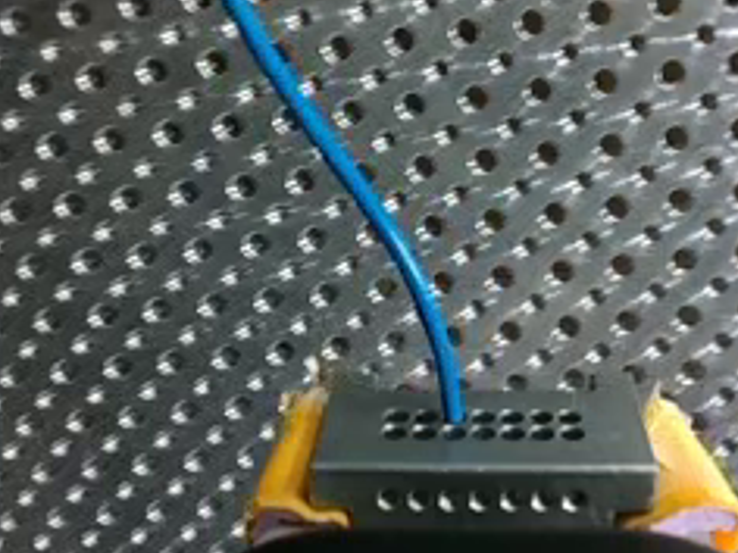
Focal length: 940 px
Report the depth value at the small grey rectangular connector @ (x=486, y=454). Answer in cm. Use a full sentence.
The estimated depth of the small grey rectangular connector @ (x=486, y=454) from the camera is 11.0 cm.
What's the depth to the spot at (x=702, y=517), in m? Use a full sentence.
The depth of the spot at (x=702, y=517) is 0.108 m.
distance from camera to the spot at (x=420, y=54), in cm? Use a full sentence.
The distance between the lens and the spot at (x=420, y=54) is 29.0 cm.
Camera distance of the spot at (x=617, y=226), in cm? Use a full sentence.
Seen from the camera, the spot at (x=617, y=226) lies at a depth of 29.7 cm.
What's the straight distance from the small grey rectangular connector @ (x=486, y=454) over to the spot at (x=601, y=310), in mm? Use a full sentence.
The spot at (x=601, y=310) lies at a distance from the small grey rectangular connector @ (x=486, y=454) of about 207 mm.
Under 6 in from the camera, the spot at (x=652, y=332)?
No.
